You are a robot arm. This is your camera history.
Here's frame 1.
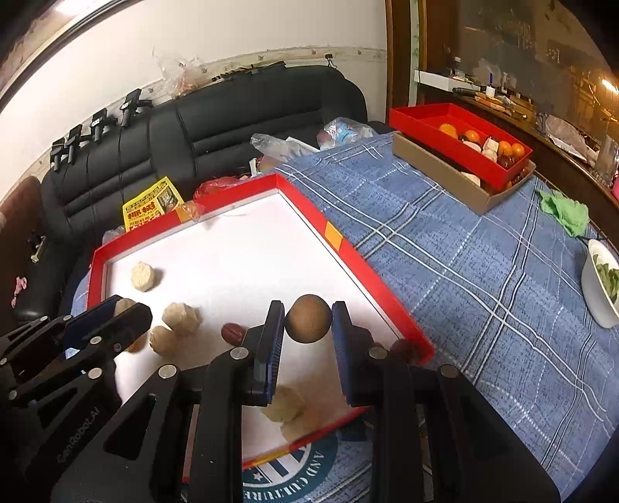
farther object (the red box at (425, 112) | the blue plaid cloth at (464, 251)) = red box
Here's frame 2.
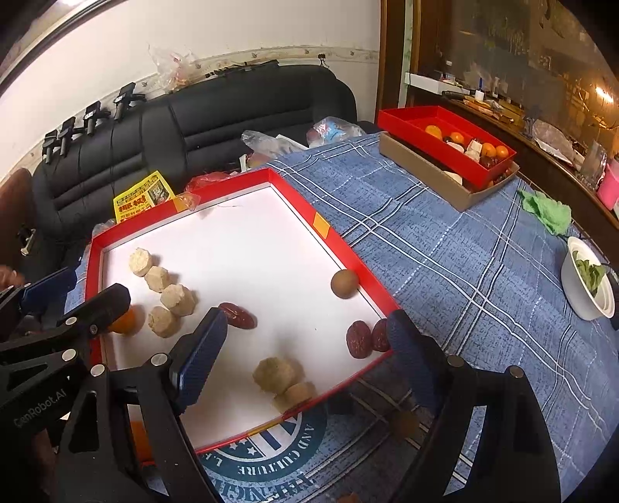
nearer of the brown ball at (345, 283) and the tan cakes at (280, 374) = tan cakes
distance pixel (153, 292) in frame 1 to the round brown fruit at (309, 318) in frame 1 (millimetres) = 182
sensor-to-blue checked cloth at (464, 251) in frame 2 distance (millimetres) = 239
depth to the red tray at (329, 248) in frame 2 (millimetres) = 236
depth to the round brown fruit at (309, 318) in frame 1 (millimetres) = 108
